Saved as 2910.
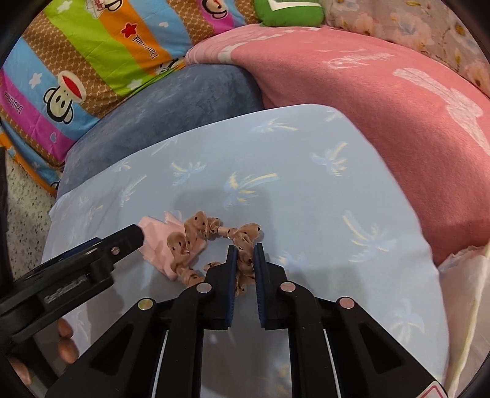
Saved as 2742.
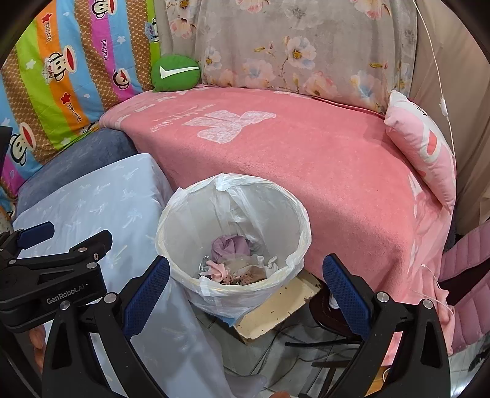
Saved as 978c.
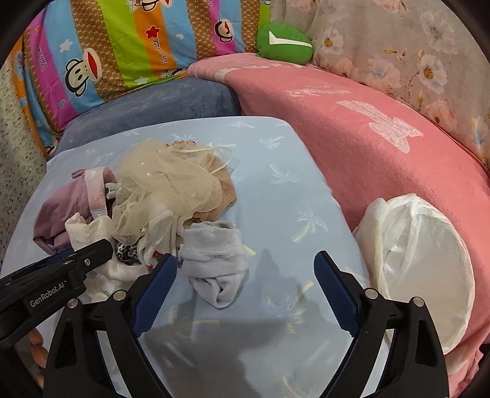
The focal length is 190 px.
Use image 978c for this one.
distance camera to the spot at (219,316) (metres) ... 0.140
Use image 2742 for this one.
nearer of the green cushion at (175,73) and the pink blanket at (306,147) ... pink blanket
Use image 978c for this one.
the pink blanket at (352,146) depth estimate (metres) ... 0.316
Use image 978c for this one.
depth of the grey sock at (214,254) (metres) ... 0.130
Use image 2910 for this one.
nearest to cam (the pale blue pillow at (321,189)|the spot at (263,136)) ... pale blue pillow at (321,189)
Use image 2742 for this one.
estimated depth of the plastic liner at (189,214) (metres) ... 0.379
